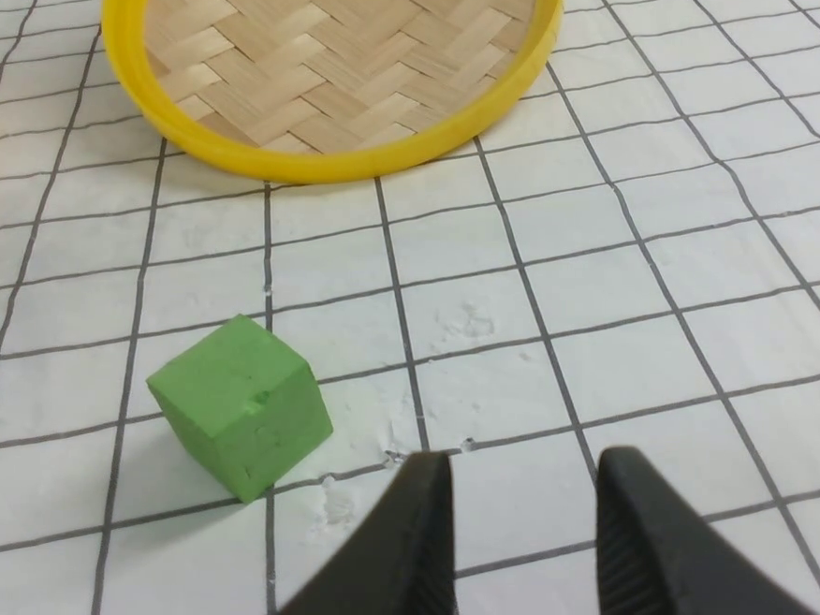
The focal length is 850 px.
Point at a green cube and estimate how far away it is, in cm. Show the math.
Position in the image: (240, 406)
Opposite edges: (196, 342), (294, 467)
Size in the image = sqrt((294 - 196)^2 + (467 - 342)^2) = 159 px
True size: about 4.5 cm
Depth = focal length * true size / size in the image = 850 * 4.5 / 159 = 24.1 cm
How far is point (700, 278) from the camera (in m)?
0.301
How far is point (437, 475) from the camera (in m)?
0.109
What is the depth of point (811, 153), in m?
0.351
